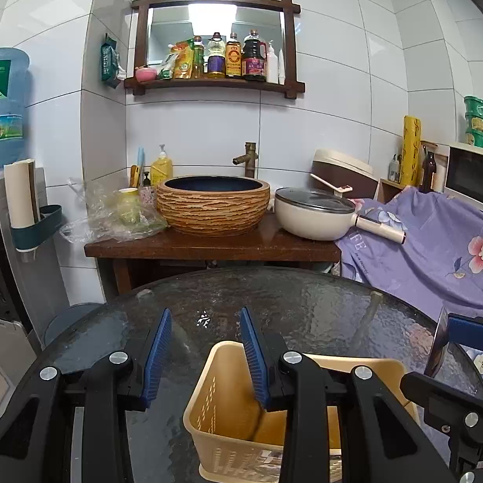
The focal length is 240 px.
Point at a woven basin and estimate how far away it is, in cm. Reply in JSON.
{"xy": [212, 206], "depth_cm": 65.0}
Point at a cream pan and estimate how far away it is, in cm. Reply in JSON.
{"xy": [318, 217], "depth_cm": 64.2}
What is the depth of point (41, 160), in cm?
61.2
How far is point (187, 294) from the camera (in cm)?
47.1
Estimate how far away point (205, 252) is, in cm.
66.8
